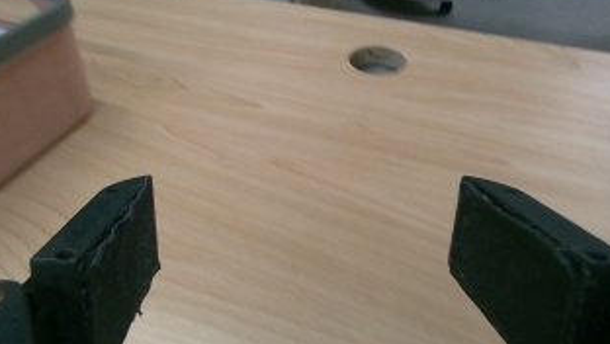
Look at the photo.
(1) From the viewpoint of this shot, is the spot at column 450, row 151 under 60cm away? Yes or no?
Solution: Yes
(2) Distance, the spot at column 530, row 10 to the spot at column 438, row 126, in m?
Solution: 1.77m
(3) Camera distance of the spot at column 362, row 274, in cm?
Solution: 22cm
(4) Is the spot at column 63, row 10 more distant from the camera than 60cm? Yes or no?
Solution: No
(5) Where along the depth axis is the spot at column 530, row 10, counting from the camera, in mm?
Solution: 1771mm
